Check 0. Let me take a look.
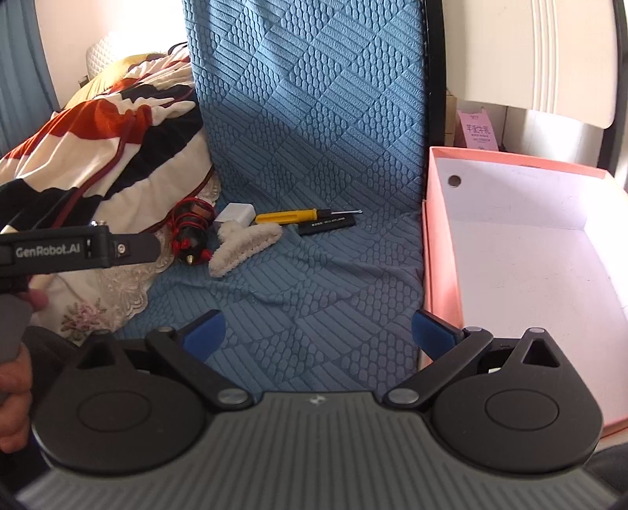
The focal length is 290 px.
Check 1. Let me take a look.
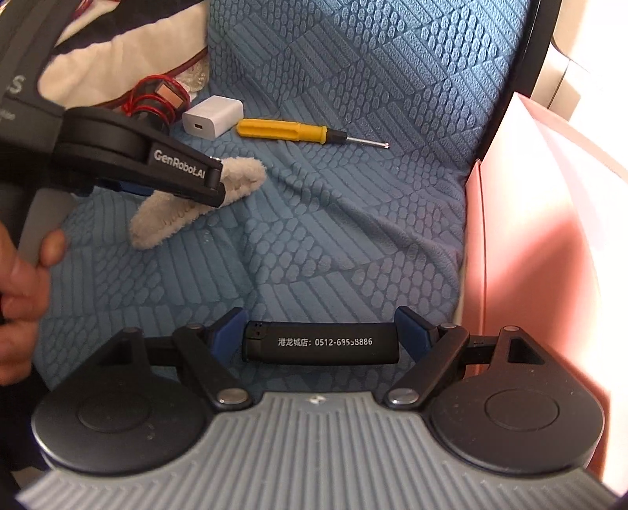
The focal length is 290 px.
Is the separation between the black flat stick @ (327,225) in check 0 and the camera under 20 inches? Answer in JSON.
{"value": true}

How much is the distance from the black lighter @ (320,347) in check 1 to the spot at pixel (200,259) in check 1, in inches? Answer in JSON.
{"value_in": 4.6}

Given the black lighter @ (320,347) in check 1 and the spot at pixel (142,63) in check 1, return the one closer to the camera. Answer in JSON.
{"value": "black lighter @ (320,347) in check 1"}

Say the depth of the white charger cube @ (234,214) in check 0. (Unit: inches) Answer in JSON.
{"value_in": 17.6}

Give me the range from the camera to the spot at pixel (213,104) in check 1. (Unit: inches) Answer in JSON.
{"value_in": 11.5}

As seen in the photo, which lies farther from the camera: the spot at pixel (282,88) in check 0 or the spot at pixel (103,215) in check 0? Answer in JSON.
{"value": "spot at pixel (282,88) in check 0"}

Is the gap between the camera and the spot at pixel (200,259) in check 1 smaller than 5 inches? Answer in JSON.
{"value": false}

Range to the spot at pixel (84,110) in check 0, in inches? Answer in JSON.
{"value_in": 13.5}

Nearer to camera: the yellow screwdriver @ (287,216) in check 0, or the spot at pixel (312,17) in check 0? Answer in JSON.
{"value": "spot at pixel (312,17) in check 0"}

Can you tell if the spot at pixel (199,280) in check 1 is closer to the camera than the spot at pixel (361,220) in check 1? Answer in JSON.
{"value": true}

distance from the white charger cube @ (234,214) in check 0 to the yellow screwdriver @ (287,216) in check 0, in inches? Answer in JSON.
{"value_in": 3.3}

